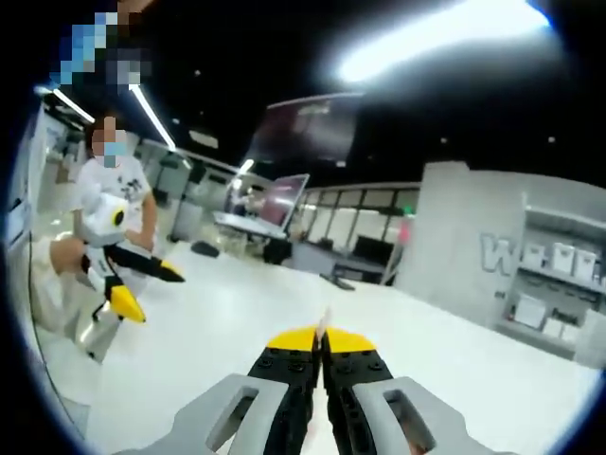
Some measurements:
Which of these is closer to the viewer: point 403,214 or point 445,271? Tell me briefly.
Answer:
point 445,271
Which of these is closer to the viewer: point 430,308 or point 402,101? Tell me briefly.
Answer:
point 430,308
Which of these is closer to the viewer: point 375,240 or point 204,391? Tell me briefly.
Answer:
point 204,391
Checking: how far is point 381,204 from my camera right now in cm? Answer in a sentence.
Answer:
It's about 426 centimetres away.
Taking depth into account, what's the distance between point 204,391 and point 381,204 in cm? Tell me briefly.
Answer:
Approximately 450 centimetres.
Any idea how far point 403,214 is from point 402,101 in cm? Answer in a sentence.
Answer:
They're about 235 centimetres apart.
